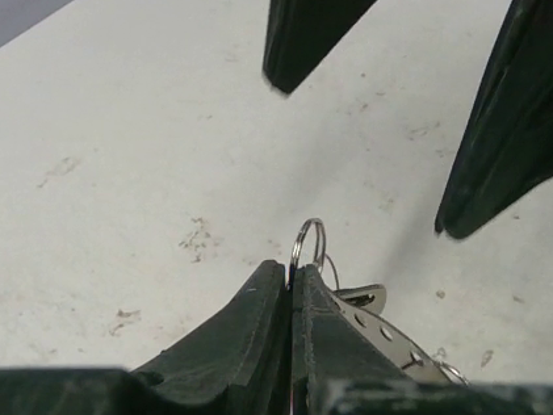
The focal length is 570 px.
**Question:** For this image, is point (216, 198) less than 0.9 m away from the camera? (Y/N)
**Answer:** Y

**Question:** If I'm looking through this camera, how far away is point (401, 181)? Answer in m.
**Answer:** 0.387 m

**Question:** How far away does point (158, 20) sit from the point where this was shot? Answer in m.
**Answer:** 0.588 m

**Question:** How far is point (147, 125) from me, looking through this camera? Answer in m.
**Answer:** 0.473 m

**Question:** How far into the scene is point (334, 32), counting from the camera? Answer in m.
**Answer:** 0.209 m

